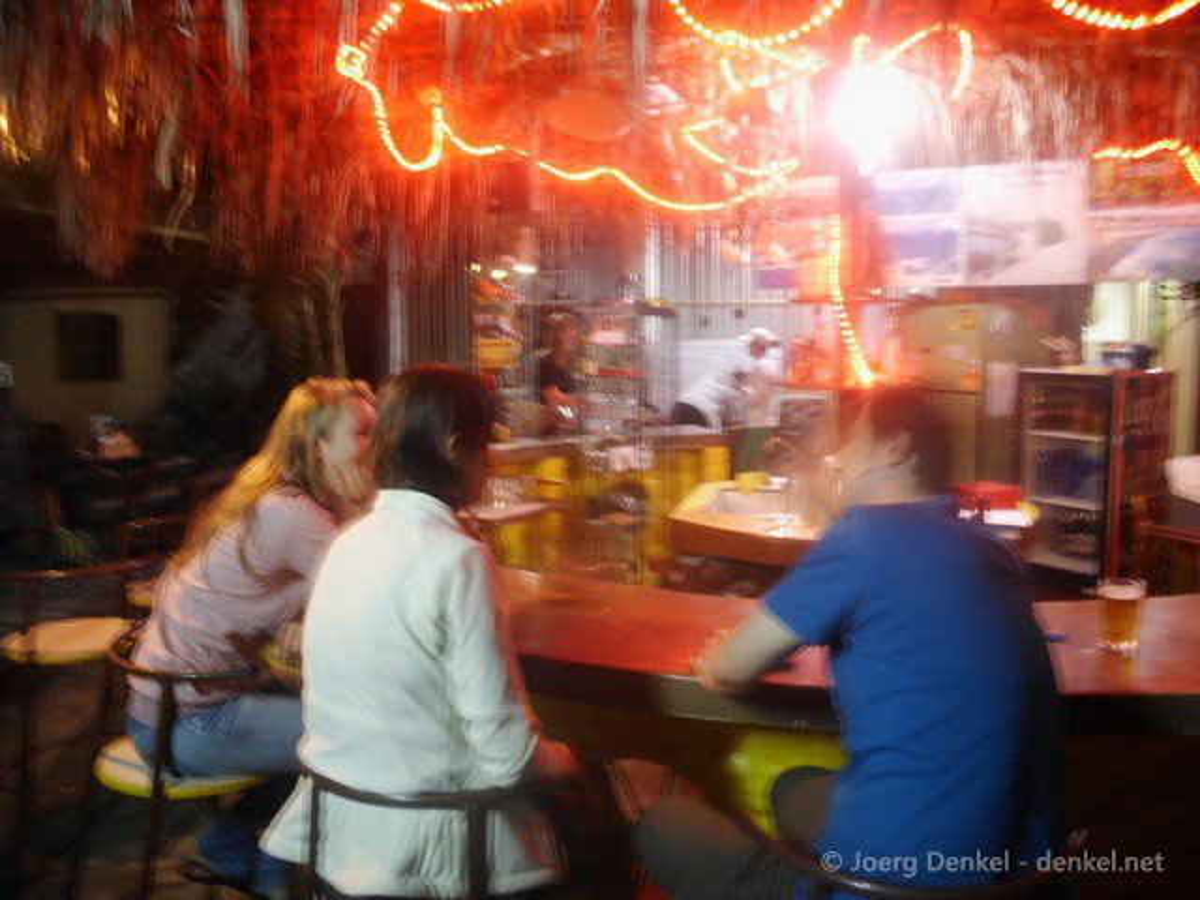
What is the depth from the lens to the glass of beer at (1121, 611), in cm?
197.5
